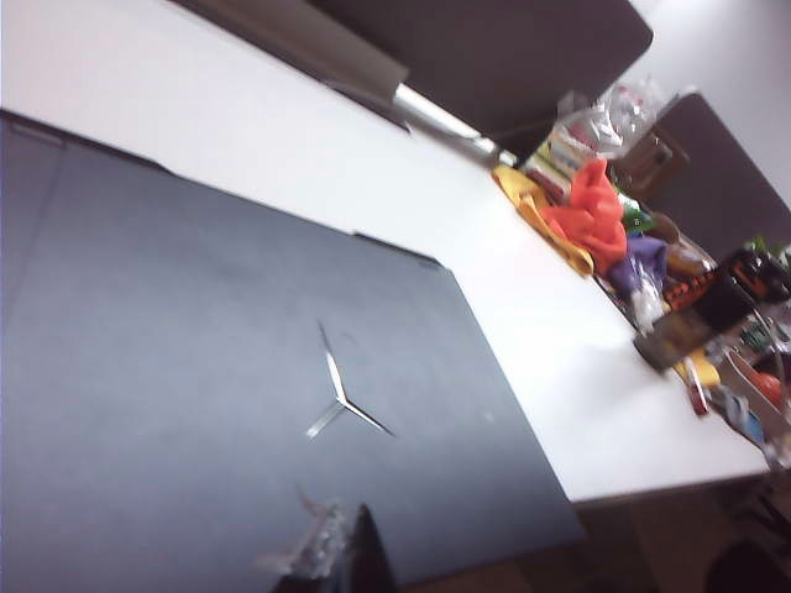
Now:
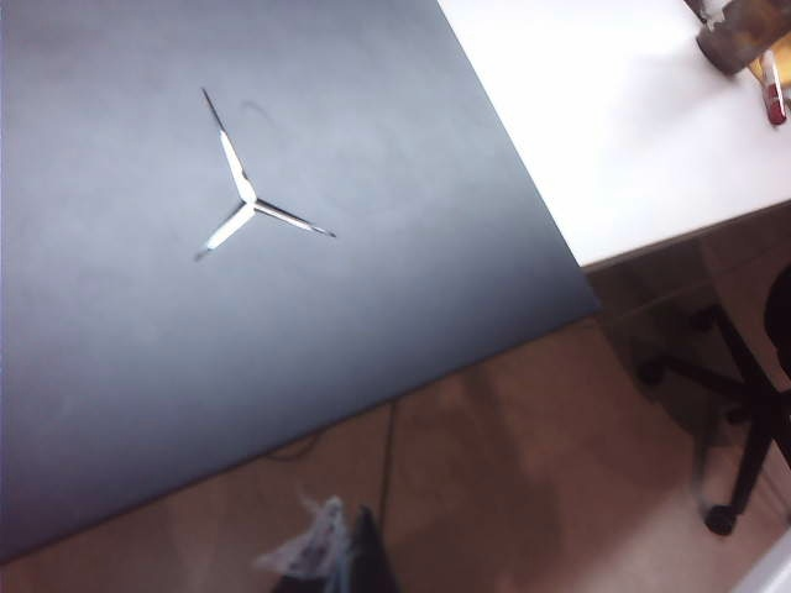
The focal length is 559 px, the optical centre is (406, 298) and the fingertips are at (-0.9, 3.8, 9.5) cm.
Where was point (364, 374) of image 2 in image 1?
[415, 551]
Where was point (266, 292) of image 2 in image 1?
[350, 470]
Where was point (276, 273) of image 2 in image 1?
[357, 457]
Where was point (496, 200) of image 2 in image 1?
[503, 430]
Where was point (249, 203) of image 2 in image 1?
[341, 402]
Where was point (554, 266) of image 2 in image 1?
[548, 491]
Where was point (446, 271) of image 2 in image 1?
[471, 478]
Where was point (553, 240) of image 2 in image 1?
[545, 469]
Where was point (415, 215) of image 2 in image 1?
[450, 431]
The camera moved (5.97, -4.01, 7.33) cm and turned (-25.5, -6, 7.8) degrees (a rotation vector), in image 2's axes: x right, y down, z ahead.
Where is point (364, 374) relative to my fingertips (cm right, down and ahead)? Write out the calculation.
In image 1: (415, 551)
Lens distortion: small
Corrected for the turn = (415, 551) rotated by (25.5, 6, -7.8) degrees = (487, 281)
Disparity in x = 487 - 364 = 123 px
Pixels from centre = 487 - 406 = 81 px
Depth = (focal length * move right - pixels from centre * move ahead) / disparity = (559 * 5.97 - 81 * 7.33) / 123 = (3337.23 - 593.73) / 123 = 2743.5 / 123 = 22.3 cm
Right of the camera = (x - centre x) * depth / focal length = (364 - 406) * 22.3 / 559 = -1.7 cm
Down from the camera = (y - centre y) * depth / focal length = (374 - 298) * 22.3 / 559 = 3.0 cm
From the fingertips = (right, down, depth) - fingertips = (-1.7, 3.0, 22.3) - (-0.9, 3.8, 9.5) = (-0.8, -0.8, 12.8) cm
Between the fingers? no
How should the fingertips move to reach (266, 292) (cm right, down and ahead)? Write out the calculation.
In image 1: (350, 470)
Lens distortion: small
Corrected for the turn = (350, 470) rotated by (25.5, 6, -7.8) degrees = (417, 218)
Disparity in x = 417 - 266 = 151 px
Pixels from centre = 417 - 406 = 11 px
Depth = (focal length * move right - pixels from centre * move ahead) / disparity = (559 * 5.97 - 11 * 7.33) / 151 = (3337.23 - 80.63) / 151 = 3256.6 / 151 = 21.6 cm
Right of the camera = (x - centre x) * depth / focal length = (266 - 406) * 21.6 / 559 = -5.4 cm
Down from the camera = (y - centre y) * depth / focal length = (292 - 298) * 21.6 / 559 = -0.2 cm
From the fingertips = (right, down, depth) - fingertips = (-5.4, -0.2, 21.6) - (-0.9, 3.8, 9.5) = (-4.5, -4.0, 12.1) cm
Between the fingers? no
